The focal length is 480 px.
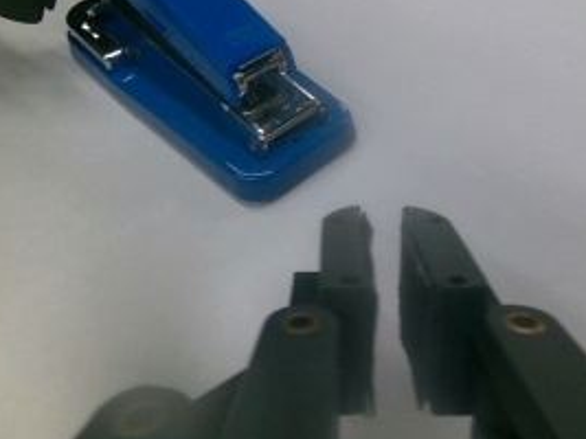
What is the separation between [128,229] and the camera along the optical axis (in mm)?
154

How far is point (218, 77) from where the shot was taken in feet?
0.479

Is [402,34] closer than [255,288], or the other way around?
[255,288]

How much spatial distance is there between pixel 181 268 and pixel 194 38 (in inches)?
2.71

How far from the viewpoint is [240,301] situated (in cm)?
13.4

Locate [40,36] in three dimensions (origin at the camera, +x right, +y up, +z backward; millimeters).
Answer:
(-112, 82, -224)

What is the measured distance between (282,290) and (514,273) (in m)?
0.066

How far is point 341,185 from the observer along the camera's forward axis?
156mm

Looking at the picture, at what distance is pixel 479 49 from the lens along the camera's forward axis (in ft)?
0.630

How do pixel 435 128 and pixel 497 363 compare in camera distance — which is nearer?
pixel 497 363

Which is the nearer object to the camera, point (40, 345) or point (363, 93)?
point (40, 345)

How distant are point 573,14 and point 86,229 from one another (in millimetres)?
218

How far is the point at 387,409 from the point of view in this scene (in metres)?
0.113

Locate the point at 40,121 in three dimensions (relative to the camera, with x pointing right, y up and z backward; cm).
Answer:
(-9.4, 3.7, -18.9)

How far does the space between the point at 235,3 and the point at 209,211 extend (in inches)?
2.57

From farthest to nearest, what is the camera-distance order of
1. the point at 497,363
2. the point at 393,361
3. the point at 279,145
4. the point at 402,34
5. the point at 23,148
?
the point at 402,34
the point at 23,148
the point at 279,145
the point at 393,361
the point at 497,363

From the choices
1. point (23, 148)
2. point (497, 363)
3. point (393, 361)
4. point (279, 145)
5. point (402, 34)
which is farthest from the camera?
point (402, 34)

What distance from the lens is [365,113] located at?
175mm

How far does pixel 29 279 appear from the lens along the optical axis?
14.6cm

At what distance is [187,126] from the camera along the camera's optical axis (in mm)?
165

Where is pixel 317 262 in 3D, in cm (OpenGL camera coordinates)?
(0.7, -1.2, -13.9)

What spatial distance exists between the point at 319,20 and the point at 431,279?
0.172 meters
